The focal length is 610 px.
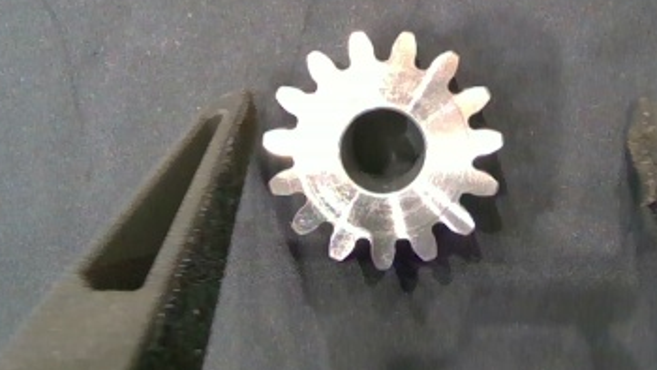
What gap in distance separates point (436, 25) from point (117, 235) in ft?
0.250

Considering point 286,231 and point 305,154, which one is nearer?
point 305,154

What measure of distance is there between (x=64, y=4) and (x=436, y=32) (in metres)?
0.081

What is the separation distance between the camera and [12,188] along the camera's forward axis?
14.4 cm

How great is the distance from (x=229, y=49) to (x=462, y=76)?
51 mm

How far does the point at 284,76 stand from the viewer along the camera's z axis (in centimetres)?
13.2

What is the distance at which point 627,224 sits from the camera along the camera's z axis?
0.128 metres

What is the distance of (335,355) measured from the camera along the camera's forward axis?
0.142m

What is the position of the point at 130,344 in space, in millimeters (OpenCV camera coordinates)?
(-22, 18, 73)

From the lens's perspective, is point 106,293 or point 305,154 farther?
point 305,154

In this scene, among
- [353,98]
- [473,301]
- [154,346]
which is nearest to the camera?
[154,346]

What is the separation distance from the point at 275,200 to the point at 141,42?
1.77 inches

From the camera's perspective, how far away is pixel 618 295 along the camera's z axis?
13.1 centimetres

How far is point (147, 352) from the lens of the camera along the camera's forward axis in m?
0.073

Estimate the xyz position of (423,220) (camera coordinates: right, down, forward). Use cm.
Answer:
(1.8, 0.6, 11.2)

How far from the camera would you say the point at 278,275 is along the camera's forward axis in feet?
0.460

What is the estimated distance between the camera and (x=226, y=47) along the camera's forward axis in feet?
0.437
